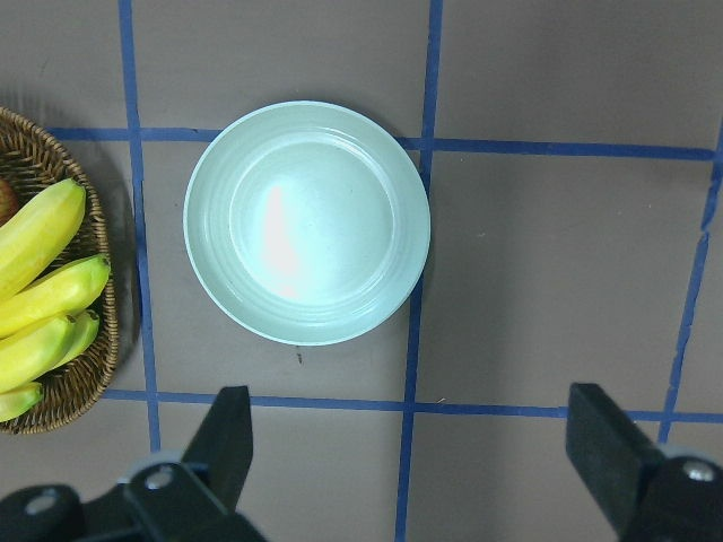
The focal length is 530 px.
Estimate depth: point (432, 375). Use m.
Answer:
0.484
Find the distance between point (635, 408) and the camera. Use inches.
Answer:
19.3
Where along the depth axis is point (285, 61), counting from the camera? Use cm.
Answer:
41.8
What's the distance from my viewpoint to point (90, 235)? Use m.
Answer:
0.434
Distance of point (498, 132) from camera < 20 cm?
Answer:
no
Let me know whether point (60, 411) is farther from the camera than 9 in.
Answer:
yes
